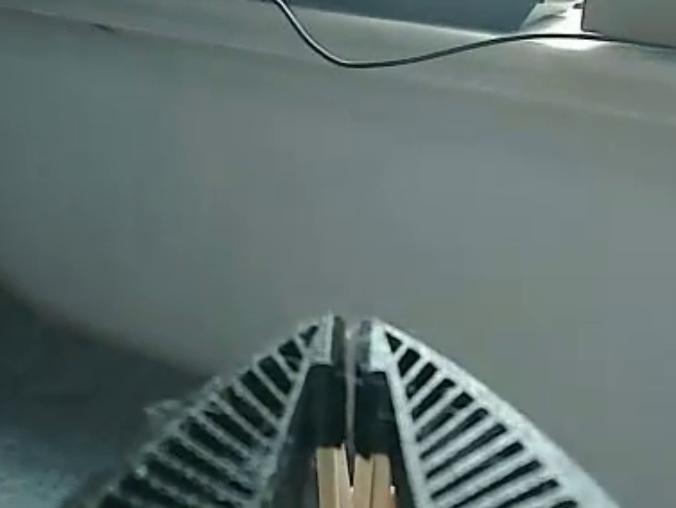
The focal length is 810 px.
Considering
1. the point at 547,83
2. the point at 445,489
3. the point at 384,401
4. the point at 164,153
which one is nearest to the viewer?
the point at 445,489

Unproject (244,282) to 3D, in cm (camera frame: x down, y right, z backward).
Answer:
(1.9, -6.4, -56.8)

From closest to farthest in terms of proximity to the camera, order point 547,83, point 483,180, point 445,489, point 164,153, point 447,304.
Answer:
1. point 445,489
2. point 547,83
3. point 483,180
4. point 447,304
5. point 164,153

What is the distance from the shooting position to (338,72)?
1.539 ft

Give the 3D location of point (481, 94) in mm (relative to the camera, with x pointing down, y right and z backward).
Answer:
(-85, 77, -423)

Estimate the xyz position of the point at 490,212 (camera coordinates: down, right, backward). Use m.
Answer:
(-0.023, 0.085, -0.447)

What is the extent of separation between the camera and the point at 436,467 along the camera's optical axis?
95 mm

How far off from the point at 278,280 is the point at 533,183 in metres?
0.198

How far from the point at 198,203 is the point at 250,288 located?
0.069 metres

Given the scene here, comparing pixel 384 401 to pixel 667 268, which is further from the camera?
pixel 667 268

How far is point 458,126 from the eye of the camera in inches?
17.26

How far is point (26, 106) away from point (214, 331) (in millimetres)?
228

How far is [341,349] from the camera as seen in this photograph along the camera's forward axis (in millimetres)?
127

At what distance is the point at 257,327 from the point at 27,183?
236 millimetres

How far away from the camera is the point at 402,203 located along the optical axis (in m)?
0.478

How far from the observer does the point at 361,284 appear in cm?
51.4

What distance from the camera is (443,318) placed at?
48.8 cm

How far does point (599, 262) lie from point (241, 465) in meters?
0.358

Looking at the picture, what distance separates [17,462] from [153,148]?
0.710 feet

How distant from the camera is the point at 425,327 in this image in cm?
49.8

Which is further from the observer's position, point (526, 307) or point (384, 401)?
point (526, 307)

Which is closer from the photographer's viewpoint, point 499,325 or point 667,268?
point 667,268

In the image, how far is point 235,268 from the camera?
569 mm
